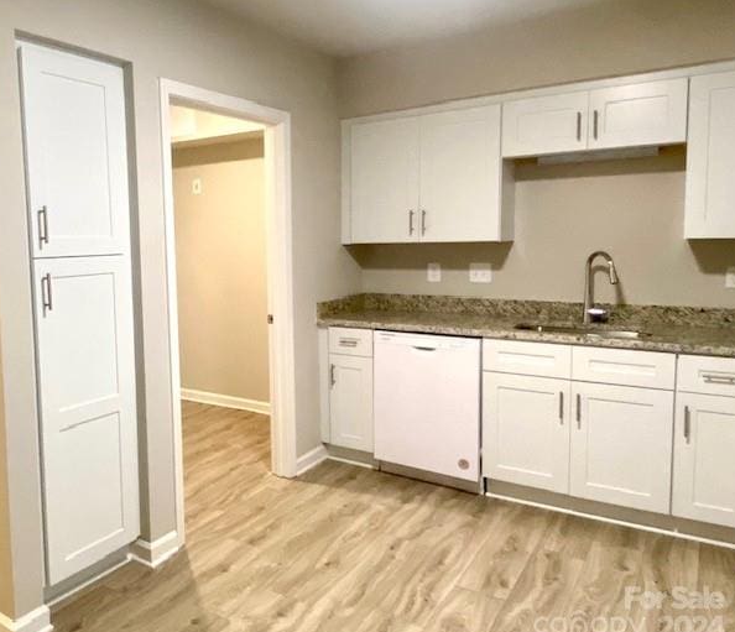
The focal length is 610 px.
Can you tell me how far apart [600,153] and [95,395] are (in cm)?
269

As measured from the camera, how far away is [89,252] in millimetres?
2302

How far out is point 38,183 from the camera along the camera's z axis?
82.9 inches

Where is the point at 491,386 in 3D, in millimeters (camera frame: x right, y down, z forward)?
(641, 364, 3173)

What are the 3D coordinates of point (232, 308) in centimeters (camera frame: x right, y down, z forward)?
(-110, -6, 496)

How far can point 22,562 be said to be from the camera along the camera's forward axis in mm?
2108

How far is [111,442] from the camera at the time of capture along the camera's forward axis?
8.04 ft

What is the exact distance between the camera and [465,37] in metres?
3.37

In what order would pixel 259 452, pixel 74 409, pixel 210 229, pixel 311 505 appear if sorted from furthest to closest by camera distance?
pixel 210 229 > pixel 259 452 > pixel 311 505 > pixel 74 409

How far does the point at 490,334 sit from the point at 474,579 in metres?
1.18

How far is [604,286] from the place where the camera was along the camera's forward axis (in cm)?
340

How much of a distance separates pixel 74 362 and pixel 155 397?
418mm

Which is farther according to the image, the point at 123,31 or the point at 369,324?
the point at 369,324

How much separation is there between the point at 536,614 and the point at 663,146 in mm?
2276

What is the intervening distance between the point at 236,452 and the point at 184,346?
5.36 feet

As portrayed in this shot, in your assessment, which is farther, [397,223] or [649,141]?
[397,223]

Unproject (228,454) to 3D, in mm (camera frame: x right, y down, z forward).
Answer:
(-899, 895, 3938)

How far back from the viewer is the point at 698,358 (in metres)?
2.67

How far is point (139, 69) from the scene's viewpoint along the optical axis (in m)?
2.45

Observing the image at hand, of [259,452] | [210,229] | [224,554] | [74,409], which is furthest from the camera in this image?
[210,229]

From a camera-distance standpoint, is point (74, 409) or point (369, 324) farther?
point (369, 324)

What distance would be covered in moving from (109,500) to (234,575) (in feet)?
1.97

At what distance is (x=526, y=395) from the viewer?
3082mm
